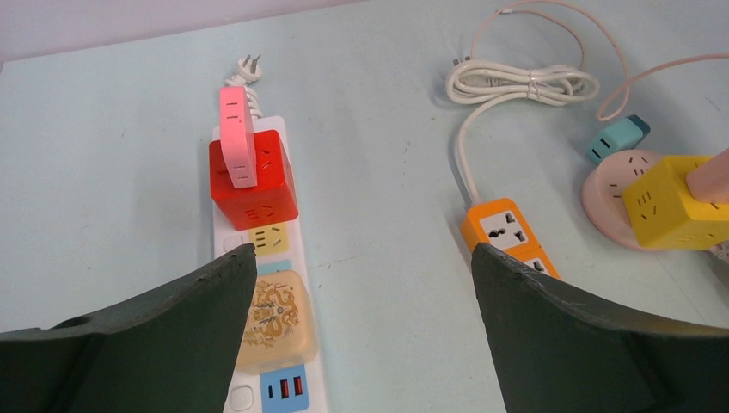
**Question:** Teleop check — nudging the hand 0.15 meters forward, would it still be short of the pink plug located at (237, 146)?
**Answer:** No.

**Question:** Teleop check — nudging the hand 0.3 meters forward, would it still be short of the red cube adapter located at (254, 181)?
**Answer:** No.

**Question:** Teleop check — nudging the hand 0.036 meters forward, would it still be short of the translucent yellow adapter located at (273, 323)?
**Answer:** No.

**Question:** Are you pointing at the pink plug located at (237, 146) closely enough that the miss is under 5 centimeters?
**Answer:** No.

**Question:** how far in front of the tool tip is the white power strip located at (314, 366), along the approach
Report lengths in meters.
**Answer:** Around 0.007 meters forward.

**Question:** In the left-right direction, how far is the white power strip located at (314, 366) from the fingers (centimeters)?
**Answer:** Maybe 3.9 centimeters left.

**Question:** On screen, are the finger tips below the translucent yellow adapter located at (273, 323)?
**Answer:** No.

